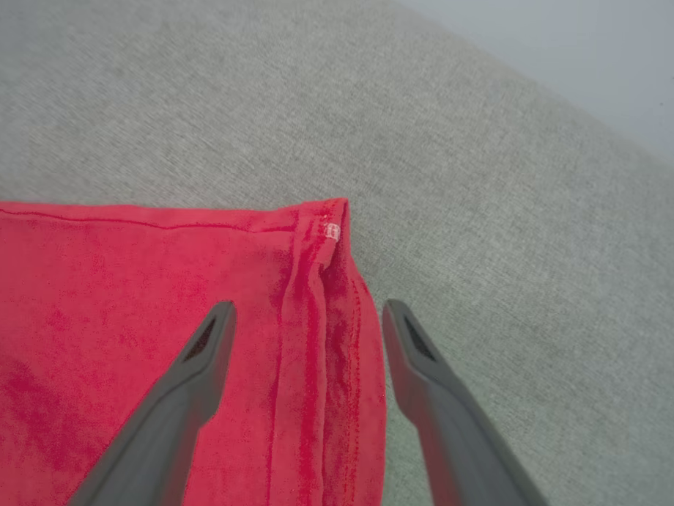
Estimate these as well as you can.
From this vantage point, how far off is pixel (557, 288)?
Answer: roughly 20.3 cm
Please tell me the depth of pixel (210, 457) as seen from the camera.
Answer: roughly 15.1 cm
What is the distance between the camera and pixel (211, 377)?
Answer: roughly 8.2 cm
